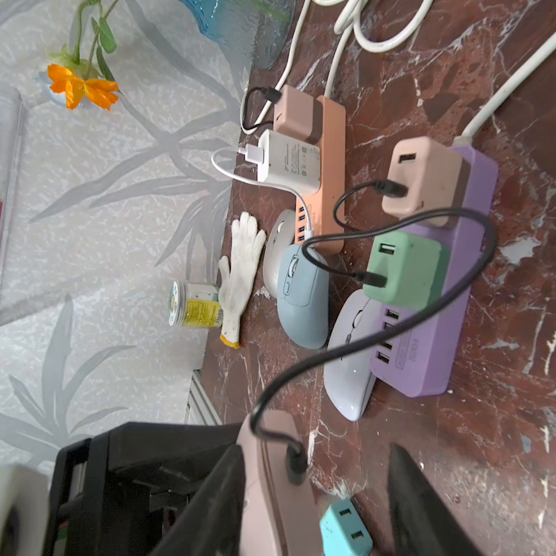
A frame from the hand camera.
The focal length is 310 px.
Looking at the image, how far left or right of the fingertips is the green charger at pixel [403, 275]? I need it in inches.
Right 1.9 inches
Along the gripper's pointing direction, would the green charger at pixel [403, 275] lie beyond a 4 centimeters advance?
Yes
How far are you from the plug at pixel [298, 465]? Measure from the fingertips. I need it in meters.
0.024 meters
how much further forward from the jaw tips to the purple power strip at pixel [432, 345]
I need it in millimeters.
103 millimeters
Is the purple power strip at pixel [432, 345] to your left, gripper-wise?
No
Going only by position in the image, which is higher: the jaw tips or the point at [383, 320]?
The point at [383, 320]
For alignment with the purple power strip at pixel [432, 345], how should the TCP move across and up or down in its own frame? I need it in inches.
Right 3.0 inches; down 1.6 inches
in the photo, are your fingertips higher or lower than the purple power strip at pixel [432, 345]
Lower
